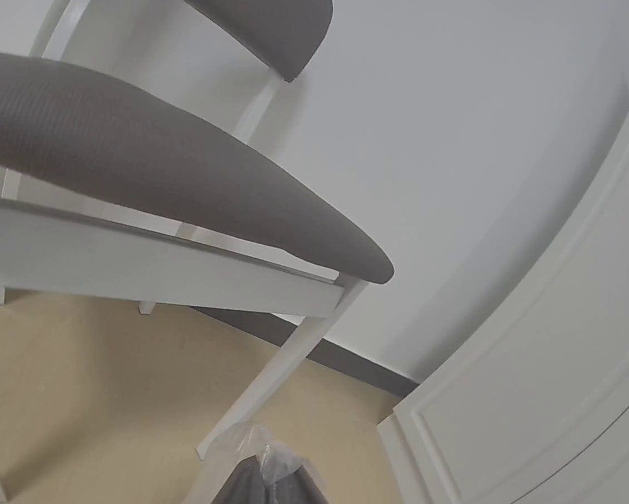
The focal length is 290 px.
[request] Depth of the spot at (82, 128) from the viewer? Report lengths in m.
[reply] It's about 0.077 meters away.
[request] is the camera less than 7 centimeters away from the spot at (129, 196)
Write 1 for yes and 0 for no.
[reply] 0
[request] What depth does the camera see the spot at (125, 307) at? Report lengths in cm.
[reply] It's roughly 57.5 centimeters from the lens.
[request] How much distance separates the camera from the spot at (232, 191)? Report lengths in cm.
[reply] Estimated at 13.1 centimeters.
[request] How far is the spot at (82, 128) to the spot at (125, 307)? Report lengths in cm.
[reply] About 63.7 centimeters apart.
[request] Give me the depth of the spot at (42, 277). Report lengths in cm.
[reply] 10.3 centimeters.
